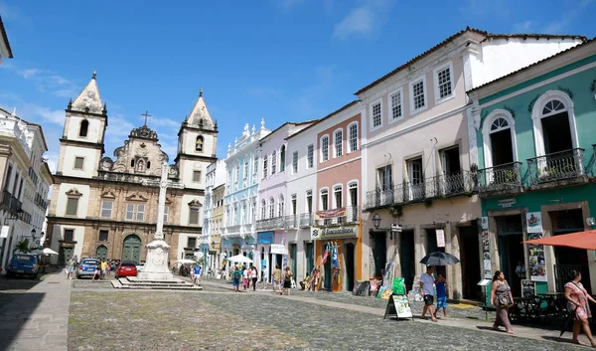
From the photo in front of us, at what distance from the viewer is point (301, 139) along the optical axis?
101 ft

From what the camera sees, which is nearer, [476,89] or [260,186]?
[476,89]

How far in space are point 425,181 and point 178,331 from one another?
1312 centimetres

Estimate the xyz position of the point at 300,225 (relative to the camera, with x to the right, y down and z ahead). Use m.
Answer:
(0.17, 3.34, 29.14)

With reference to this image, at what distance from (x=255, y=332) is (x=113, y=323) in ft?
12.3

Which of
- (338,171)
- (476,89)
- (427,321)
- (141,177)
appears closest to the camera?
(427,321)

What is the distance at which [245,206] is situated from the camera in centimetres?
3844

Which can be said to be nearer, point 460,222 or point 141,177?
point 460,222

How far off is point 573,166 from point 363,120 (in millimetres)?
12375

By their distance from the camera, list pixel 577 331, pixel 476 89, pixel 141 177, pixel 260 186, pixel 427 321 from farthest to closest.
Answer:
pixel 141 177, pixel 260 186, pixel 476 89, pixel 427 321, pixel 577 331

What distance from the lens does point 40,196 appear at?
5059cm

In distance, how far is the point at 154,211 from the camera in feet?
197

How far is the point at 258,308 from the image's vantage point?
15656 millimetres

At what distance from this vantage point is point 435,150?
19.3m

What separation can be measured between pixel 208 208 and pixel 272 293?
28712 mm

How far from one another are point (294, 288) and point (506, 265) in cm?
1465

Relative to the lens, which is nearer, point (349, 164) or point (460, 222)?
point (460, 222)

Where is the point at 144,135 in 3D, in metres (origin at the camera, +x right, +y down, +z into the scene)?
(-22.25, -5.76, 62.75)

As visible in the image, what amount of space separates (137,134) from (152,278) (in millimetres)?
40598

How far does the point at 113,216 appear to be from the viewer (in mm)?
57438

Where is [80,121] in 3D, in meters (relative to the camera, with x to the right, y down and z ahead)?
(-29.12, -7.20, 58.06)

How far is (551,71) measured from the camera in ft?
49.3

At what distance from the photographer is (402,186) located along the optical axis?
20812 mm
